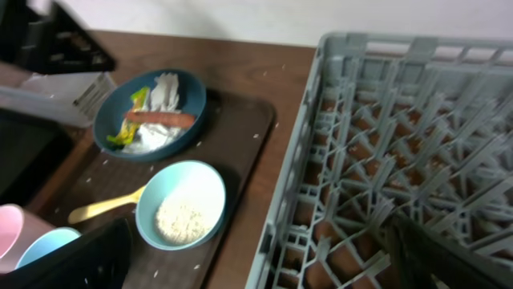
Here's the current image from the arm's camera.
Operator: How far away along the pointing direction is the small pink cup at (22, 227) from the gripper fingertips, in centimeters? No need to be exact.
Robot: 17
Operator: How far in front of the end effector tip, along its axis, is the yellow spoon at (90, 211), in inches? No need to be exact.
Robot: 10
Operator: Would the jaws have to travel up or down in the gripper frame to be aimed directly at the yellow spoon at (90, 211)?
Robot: down
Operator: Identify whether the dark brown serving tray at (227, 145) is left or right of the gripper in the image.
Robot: left
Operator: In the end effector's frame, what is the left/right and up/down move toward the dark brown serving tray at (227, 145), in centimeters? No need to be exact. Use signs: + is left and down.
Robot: (5, 11)
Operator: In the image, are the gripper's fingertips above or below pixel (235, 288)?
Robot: Above
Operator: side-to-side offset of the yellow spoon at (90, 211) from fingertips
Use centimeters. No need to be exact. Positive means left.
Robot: 26
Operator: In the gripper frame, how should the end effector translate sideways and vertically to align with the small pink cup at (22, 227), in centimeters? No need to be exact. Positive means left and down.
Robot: (28, 15)
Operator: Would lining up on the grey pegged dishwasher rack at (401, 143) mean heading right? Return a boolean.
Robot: True
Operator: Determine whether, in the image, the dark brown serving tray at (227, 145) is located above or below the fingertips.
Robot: Above
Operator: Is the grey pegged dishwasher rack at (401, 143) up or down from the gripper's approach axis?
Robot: down
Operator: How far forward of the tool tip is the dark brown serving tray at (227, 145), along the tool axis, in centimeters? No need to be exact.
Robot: 32
